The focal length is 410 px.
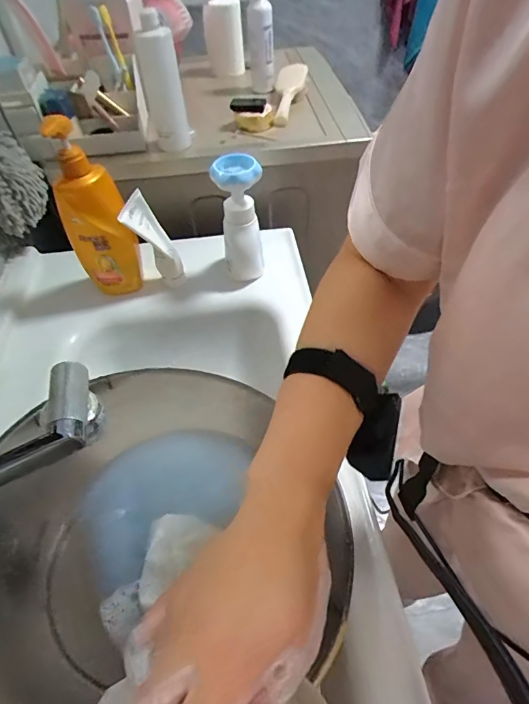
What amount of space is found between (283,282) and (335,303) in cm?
38.5

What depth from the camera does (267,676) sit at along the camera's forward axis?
0.638 ft

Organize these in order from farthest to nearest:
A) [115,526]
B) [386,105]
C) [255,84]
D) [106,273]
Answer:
[386,105] > [255,84] > [106,273] > [115,526]

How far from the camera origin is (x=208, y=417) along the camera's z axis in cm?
56.5

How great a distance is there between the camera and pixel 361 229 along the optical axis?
30.0cm

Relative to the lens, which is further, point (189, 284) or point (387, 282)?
point (189, 284)

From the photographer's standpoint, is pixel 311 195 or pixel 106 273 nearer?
pixel 106 273

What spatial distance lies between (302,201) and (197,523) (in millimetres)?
603

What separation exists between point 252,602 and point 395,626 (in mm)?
247

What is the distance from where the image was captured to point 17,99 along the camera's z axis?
0.609 metres

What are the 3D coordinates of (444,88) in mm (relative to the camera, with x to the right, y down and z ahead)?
(89, -131, 206)

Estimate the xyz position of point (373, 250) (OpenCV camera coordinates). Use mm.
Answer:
(78, -72, 296)

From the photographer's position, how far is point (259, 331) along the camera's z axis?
70.7cm

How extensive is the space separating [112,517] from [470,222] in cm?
49.6

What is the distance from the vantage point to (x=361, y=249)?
1.002 feet

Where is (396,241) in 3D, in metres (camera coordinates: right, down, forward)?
(0.089, -0.075, 0.281)

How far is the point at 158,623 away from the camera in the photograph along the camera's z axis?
0.227m

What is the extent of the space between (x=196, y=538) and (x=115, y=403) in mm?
195

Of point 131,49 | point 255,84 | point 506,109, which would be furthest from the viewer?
point 255,84

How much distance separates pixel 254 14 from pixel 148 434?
2.564ft

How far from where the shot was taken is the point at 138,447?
1.811ft

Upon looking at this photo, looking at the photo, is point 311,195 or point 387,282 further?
point 311,195

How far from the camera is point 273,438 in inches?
10.92
